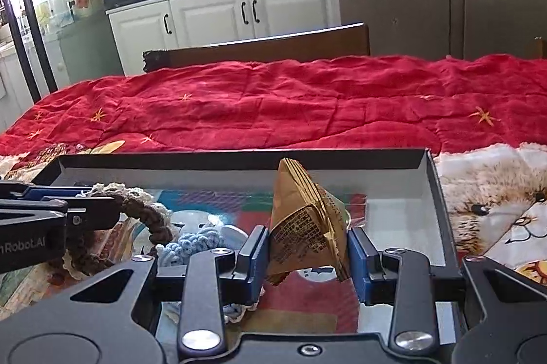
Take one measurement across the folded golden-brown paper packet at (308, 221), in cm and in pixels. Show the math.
Physical size ≈ 3.1 cm
Endpoints: (270, 221), (349, 222)
Size in pixels = sqrt((349 - 270)^2 + (222 - 221)^2) = 79 px
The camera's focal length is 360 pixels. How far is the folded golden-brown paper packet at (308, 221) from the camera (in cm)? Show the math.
Distance from the camera = focal length * physical size / size in pixels = 360 * 3.1 / 79 = 14.1 cm
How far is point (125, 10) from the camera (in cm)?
173.8
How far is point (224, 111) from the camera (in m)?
0.39
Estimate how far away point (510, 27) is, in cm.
110.6
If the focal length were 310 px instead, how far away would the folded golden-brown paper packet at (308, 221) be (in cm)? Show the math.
Distance from the camera = focal length * physical size / size in pixels = 310 * 3.1 / 79 = 12.2 cm
